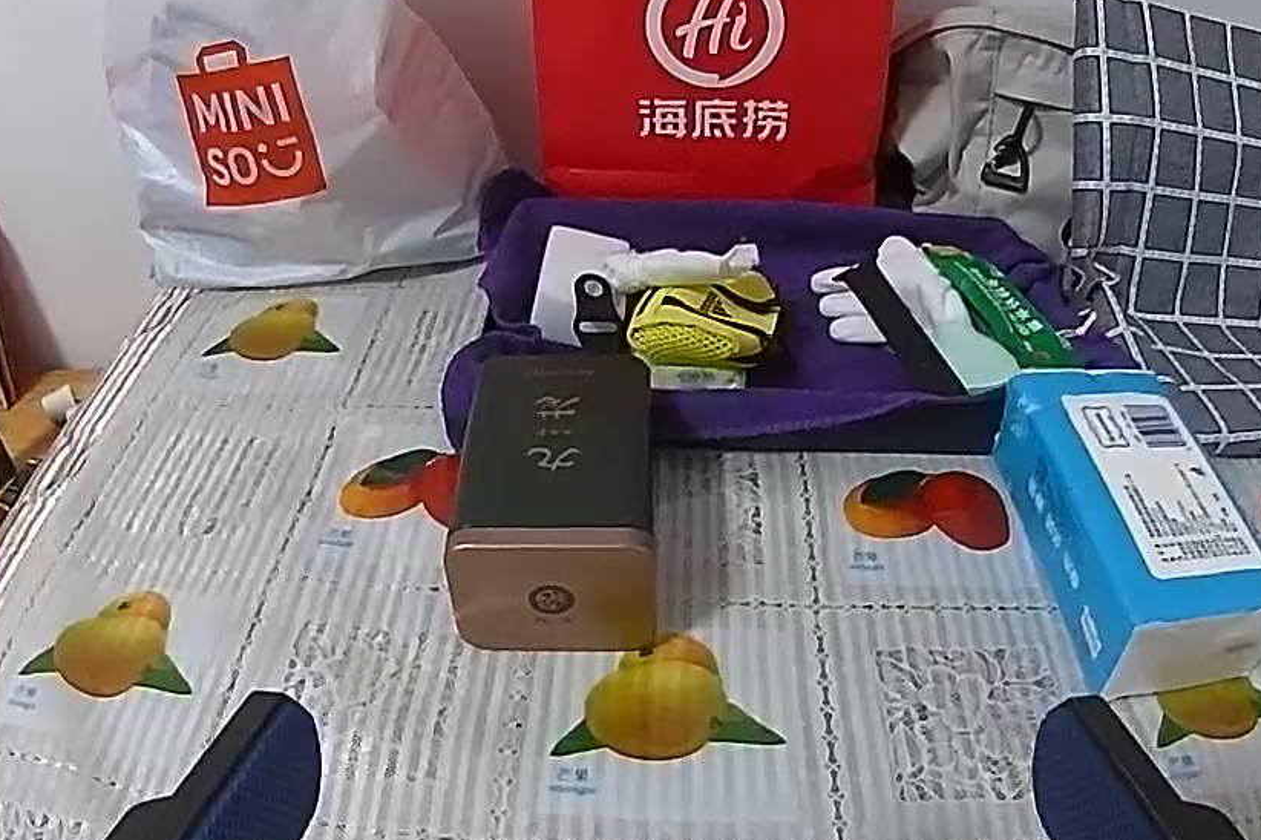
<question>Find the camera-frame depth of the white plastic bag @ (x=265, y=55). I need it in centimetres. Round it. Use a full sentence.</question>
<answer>The distance from the camera to the white plastic bag @ (x=265, y=55) is 46 cm.</answer>
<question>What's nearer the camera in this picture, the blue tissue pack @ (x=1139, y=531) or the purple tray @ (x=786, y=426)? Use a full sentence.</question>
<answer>Between the blue tissue pack @ (x=1139, y=531) and the purple tray @ (x=786, y=426), the lens is nearest to the blue tissue pack.</answer>
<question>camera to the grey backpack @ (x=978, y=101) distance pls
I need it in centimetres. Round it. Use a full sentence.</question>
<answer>Relative to the camera, the grey backpack @ (x=978, y=101) sits at a depth of 59 cm.</answer>
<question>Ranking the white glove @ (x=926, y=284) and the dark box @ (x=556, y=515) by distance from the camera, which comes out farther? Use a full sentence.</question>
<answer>Of the white glove @ (x=926, y=284) and the dark box @ (x=556, y=515), the camera is farther from the white glove.</answer>
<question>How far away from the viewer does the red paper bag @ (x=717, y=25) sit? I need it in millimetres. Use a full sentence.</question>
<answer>In camera coordinates, the red paper bag @ (x=717, y=25) has a depth of 546 mm.</answer>
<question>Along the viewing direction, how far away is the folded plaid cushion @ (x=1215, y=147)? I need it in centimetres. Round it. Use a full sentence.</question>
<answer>The estimated depth of the folded plaid cushion @ (x=1215, y=147) from the camera is 54 cm.</answer>
